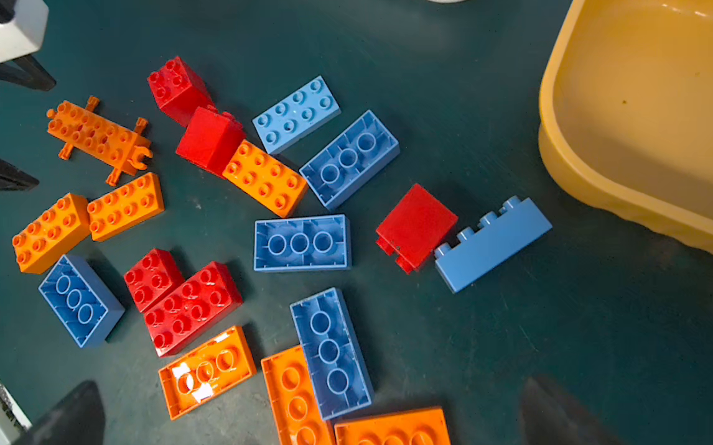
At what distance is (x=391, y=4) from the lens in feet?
1.101

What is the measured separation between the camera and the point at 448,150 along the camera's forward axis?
0.305 meters

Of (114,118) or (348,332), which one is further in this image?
(114,118)

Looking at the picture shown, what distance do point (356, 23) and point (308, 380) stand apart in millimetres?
257

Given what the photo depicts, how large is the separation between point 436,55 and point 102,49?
321 millimetres

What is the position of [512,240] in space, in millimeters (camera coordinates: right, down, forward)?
(87, 8, 257)

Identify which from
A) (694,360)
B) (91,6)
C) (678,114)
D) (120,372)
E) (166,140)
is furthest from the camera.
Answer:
(91,6)

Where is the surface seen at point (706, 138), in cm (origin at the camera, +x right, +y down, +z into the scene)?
(20.8, -4.9, 28.2)

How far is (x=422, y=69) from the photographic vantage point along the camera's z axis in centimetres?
32.0

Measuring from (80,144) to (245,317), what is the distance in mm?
215

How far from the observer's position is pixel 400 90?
0.320m

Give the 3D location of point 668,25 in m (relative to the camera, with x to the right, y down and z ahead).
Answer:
(0.202, -0.123, 0.297)

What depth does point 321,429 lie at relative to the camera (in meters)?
0.274

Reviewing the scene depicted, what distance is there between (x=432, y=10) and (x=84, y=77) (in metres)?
0.332

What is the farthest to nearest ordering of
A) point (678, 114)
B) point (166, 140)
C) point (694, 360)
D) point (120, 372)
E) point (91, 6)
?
point (91, 6)
point (166, 140)
point (120, 372)
point (678, 114)
point (694, 360)

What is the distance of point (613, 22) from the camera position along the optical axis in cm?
30.0

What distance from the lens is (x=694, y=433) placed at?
25.8 centimetres

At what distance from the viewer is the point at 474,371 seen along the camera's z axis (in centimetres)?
27.7

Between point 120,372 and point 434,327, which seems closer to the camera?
point 434,327

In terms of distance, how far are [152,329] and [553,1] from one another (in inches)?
14.39

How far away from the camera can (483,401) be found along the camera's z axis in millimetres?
273
